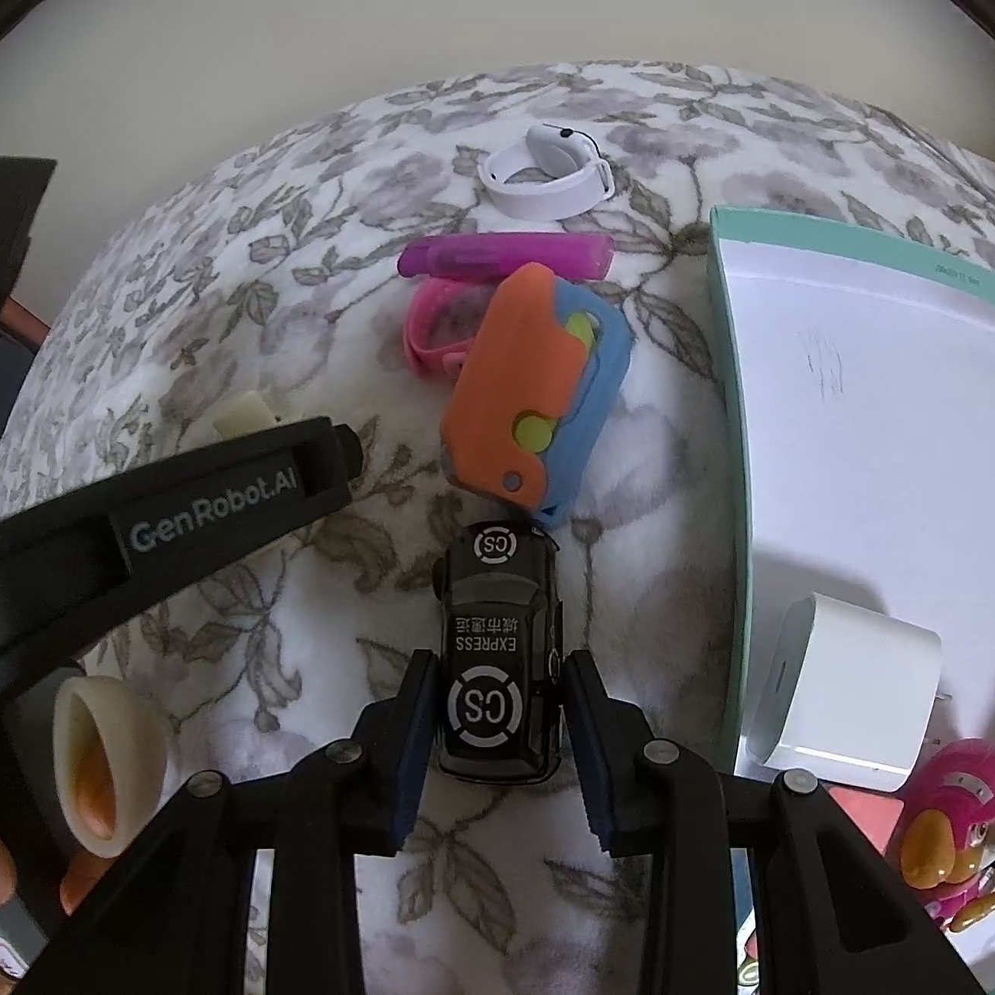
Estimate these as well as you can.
What should the robot do to move the purple tube @ 489,253 to where the black toy car @ 494,582 is? Give the distances along the camera's left/right, up/down and forward/back.
2 mm to the right, 109 mm down, 27 mm back
Quick check: is the black toy car @ 494,582 more than 60 mm wide? (Y/N)
N
The direction from the black toy car @ 494,582 to the white watch @ 566,153 in the image: down or up?
up
